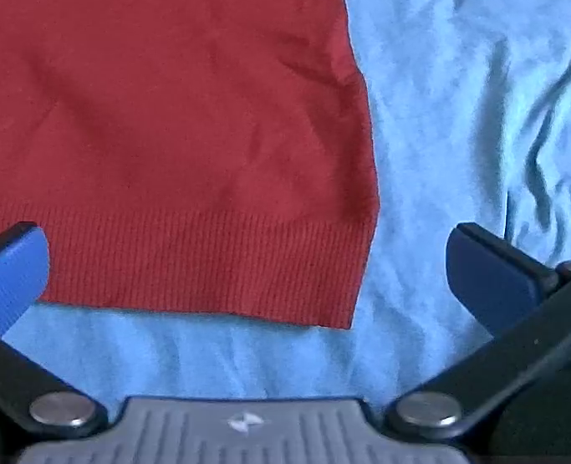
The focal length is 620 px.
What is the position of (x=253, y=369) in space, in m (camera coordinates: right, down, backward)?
(-0.015, 0.068, -0.300)

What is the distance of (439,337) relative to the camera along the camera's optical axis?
31.1cm

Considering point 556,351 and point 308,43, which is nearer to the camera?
point 556,351

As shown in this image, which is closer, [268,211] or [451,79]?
[268,211]

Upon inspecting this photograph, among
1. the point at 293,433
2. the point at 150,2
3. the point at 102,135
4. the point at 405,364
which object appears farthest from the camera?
the point at 150,2

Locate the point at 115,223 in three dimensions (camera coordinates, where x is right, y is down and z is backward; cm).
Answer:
(-9.0, -0.3, -32.4)

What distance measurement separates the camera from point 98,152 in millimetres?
343

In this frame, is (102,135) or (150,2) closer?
(102,135)

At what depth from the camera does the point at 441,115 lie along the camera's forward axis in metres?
0.38

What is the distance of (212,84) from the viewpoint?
373 mm

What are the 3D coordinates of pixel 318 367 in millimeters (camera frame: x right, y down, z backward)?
(17, 67, -302)

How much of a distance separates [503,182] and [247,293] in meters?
0.17

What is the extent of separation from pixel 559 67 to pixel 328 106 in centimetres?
17.9

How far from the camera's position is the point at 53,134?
1.135 feet

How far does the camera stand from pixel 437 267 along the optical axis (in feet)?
1.08

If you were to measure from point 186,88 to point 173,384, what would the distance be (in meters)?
0.18

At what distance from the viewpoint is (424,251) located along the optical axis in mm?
333

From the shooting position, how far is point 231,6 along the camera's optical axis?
0.41 meters

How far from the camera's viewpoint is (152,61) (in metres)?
0.38

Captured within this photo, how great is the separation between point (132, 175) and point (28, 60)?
118mm

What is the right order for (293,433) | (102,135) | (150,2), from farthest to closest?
(150,2), (102,135), (293,433)

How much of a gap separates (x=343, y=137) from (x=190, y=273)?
12.1 centimetres

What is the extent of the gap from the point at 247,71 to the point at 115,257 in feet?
0.49
